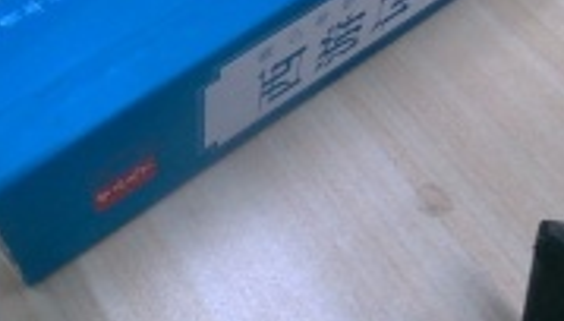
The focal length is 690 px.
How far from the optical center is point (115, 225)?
0.355 feet

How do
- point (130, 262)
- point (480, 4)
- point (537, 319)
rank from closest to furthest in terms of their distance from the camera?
point (537, 319) < point (130, 262) < point (480, 4)

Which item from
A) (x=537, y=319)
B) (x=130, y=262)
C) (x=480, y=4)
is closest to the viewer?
(x=537, y=319)

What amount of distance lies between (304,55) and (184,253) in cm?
3.8

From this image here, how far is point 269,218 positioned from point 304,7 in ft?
0.112

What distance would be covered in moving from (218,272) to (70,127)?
0.036m

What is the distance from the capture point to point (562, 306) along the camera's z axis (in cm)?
8.3

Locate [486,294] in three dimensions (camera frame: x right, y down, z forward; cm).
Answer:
(3.2, 2.1, 11.0)

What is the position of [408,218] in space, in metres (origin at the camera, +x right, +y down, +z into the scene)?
(0.021, 0.010, 0.117)

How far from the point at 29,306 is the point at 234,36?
5.2cm

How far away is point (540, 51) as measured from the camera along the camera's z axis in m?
0.141

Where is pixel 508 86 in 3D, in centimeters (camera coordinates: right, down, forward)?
(4.2, -1.3, 13.5)

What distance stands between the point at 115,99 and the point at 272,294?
0.040m

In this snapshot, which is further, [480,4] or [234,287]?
[480,4]

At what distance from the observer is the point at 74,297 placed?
103 millimetres

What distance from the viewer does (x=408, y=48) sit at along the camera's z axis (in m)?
0.139

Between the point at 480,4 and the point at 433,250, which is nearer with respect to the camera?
the point at 433,250

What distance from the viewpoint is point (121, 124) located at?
0.091 metres

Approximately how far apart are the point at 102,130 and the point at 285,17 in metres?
0.033

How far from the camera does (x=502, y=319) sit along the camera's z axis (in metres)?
0.108

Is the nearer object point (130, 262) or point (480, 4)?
point (130, 262)

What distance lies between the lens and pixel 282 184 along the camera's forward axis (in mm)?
118

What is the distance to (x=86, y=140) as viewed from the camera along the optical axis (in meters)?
0.087
